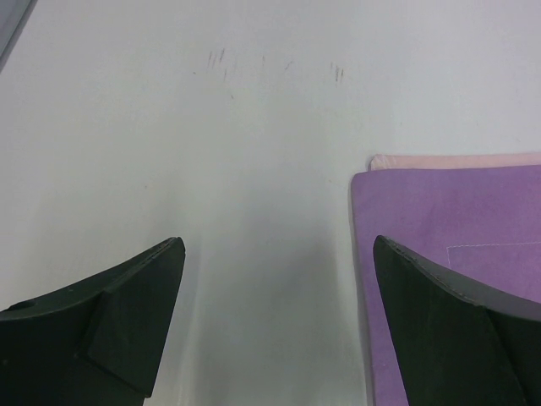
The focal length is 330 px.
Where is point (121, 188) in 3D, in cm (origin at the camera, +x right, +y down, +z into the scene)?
(-9.7, -1.0, 20.8)

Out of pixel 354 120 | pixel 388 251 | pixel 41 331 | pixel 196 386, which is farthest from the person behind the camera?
pixel 354 120

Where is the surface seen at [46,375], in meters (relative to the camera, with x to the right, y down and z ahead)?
(-0.046, 0.034, 0.065)

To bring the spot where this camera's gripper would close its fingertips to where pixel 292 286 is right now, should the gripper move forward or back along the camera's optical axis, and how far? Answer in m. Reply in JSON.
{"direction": "forward", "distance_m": 0.032}

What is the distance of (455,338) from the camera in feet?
0.265

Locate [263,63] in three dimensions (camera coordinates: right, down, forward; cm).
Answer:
(-0.9, -10.5, 24.7)

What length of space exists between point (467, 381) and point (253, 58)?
0.237 meters

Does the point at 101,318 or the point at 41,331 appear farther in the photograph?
the point at 101,318

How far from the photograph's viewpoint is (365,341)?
168 millimetres

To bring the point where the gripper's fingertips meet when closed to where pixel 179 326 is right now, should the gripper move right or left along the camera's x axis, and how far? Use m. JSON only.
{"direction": "left", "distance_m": 0.051}

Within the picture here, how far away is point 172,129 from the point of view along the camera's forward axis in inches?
8.83

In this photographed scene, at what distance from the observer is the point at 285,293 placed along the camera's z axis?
179 millimetres

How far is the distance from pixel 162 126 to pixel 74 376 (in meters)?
0.181

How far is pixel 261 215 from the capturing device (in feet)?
0.650

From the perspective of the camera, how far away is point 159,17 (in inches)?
10.67

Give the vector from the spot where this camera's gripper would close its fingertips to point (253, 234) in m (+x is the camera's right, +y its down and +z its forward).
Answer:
(-0.014, -0.001, 0.044)

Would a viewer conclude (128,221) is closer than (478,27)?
Yes

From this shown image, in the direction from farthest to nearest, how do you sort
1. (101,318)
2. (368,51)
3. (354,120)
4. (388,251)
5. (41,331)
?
1. (368,51)
2. (354,120)
3. (388,251)
4. (101,318)
5. (41,331)

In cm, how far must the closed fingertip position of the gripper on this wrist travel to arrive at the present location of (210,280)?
5.6

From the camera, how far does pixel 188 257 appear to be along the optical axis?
0.189 meters

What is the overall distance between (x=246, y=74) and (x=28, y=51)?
0.582 feet

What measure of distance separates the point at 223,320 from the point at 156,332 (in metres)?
0.059

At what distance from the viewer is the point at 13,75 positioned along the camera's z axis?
249mm

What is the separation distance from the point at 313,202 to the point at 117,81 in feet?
0.562

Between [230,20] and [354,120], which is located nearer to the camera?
[354,120]

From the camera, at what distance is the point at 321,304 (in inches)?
6.94

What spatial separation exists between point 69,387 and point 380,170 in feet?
0.608
